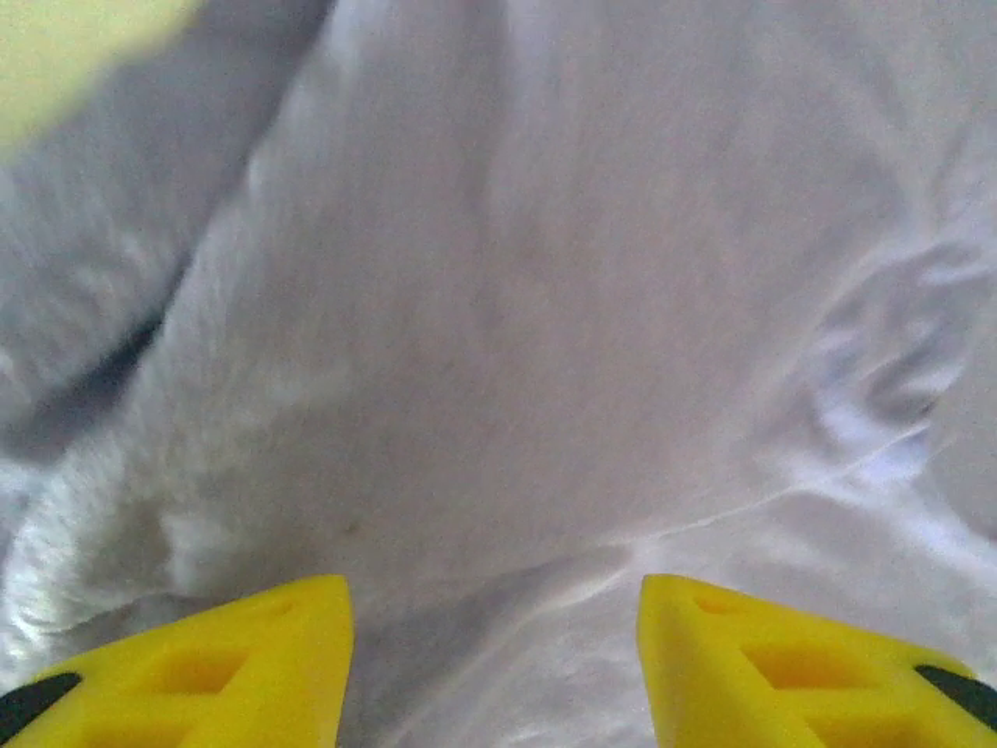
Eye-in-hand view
I need the approach-axis distance from the fingertips to the cloth seen at (569, 299). I need it in inches. Round it. Just the number.

2

From the end effector's own viewpoint, up or down to point at the cloth seen at (569, 299)?

up

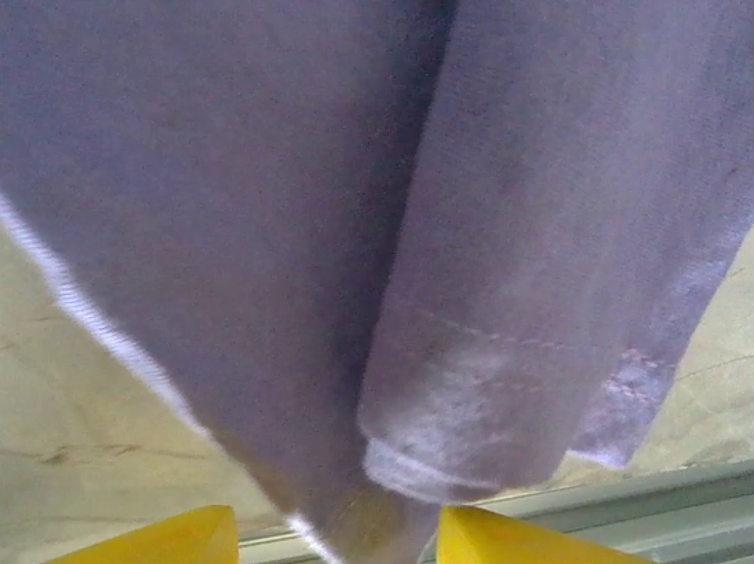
From the end effector's own viewpoint, up or down to point at the purple fabric seen at (220, 173)?

up

